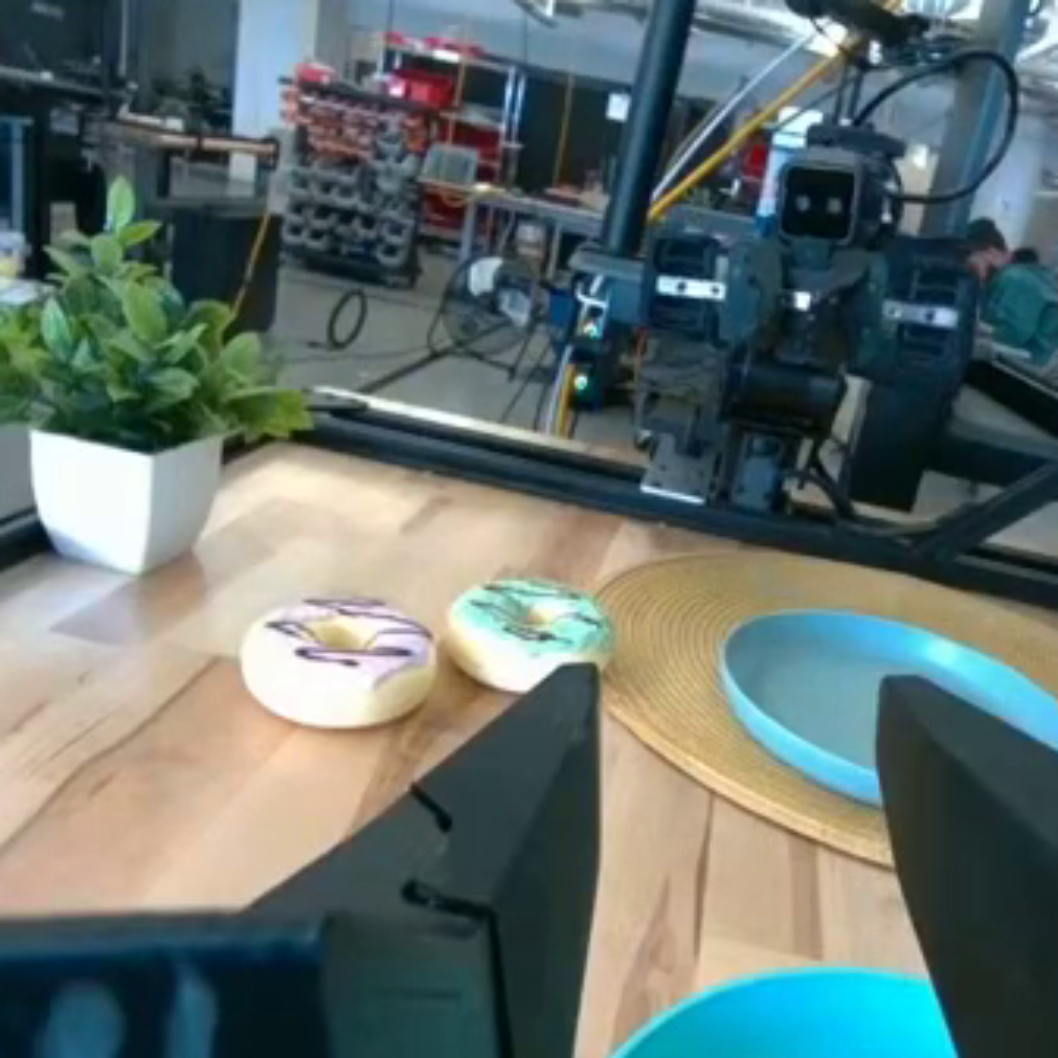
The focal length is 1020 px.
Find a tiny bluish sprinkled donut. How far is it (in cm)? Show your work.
Pixel: (334, 651)
Edge pixels: (243, 662), (434, 662)
Size in pixels = 434 − 243 = 191 px
Physical size ≈ 7.4 cm
Distance = focal length × physical size ÷ size in pixels = 1020 × 7.4 ÷ 191 = 39.5 cm
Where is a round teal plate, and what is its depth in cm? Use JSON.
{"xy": [830, 1028], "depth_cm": 28.4}
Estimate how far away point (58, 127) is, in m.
3.460
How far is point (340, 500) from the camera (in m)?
0.611
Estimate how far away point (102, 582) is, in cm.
47.8
